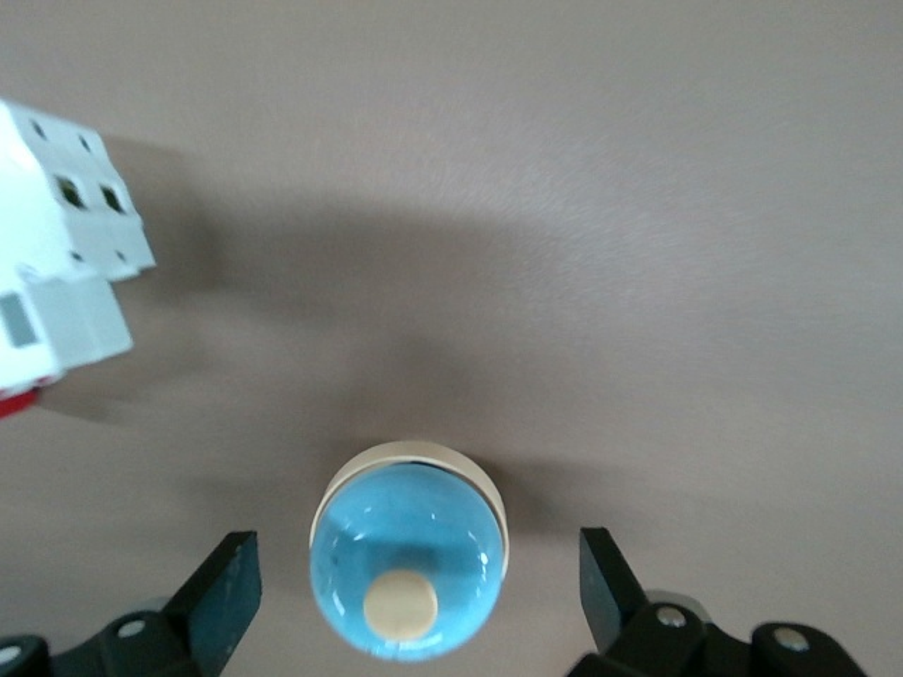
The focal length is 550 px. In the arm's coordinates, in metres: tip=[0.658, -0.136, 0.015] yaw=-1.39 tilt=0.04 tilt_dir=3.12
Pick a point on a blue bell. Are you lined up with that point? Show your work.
Blue bell: at (408, 549)
Spot straight below the gripper: (418, 539)
Offset right in the image ≈ -0.002 m
Offset up in the image ≈ 0.008 m
Image right, in the arm's axes = (cos(yaw), sin(yaw)) = (cos(-1.39), sin(-1.39)) = (0.180, -0.984)
Image up, in the arm's axes = (-sin(yaw), cos(yaw)) = (0.984, 0.180)
Move = offset right · image right + offset up · image up = -0.002 · (0.180, -0.984) + 0.008 · (0.984, 0.180) = (0.008, 0.003) m
Goal = tip + move = (0.658, -0.136) + (0.008, 0.003) = (0.666, -0.133) m
Length of the move = √(0.008² + 0.003²) = 0.009 m
Lined up (within 0.02 m)? 0.009 < 0.02, so yes
